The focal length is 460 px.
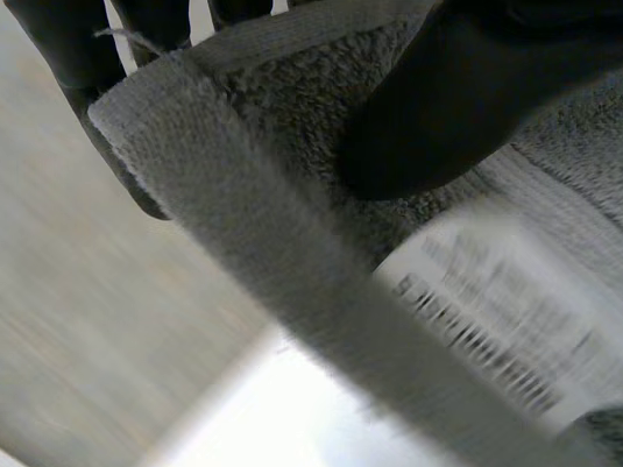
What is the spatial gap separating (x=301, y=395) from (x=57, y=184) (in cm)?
34.5

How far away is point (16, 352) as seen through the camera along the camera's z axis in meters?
0.488

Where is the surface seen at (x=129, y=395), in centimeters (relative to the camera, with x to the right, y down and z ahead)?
(-21.2, 18.9, 53.1)

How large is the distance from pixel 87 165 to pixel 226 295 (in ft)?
0.704

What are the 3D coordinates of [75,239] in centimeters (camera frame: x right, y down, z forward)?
(-26.0, 0.6, 49.3)

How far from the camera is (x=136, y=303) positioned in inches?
20.51

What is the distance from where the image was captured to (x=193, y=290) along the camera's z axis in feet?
1.770

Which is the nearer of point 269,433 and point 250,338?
point 269,433

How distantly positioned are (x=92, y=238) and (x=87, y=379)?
0.162 m

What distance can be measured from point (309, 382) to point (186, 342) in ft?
0.511

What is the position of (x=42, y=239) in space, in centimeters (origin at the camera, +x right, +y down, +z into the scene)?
(-29.1, 0.6, 48.2)

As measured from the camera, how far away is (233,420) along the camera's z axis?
0.550m

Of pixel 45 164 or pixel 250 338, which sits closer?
pixel 45 164

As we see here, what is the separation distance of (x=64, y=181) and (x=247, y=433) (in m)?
0.341

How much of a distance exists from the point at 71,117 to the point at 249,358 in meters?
0.346

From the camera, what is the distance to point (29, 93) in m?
0.462

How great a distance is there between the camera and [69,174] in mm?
483

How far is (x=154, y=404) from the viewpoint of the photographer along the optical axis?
0.540 metres

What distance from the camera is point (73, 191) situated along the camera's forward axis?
1.597ft

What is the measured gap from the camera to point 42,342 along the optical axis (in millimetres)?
495
